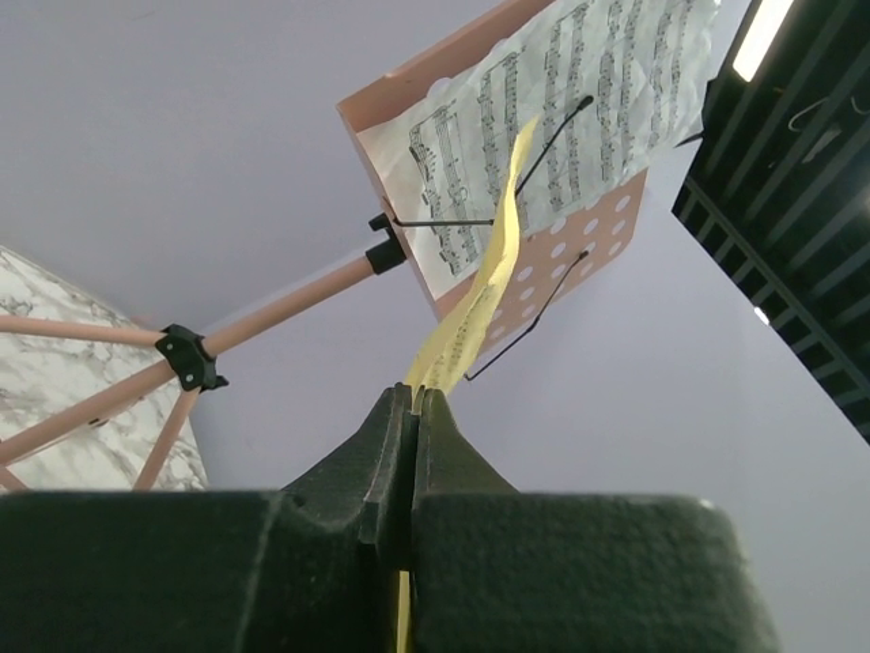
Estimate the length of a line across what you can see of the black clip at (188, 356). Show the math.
True size ≈ 6.3 cm
Edges: (170, 327), (210, 390)
Apparent size = √((210 - 170)² + (390 - 327)²) = 75 px
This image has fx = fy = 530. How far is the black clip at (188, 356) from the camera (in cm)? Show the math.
Depth = focal length × true size / apparent size = 530 × 6.3 / 75 = 44.5 cm
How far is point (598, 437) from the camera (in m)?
0.837
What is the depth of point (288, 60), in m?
0.668
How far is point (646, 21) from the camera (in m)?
0.351
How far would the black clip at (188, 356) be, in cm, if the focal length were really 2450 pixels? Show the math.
Depth = focal length × true size / apparent size = 2450 × 6.3 / 75 = 205.8 cm
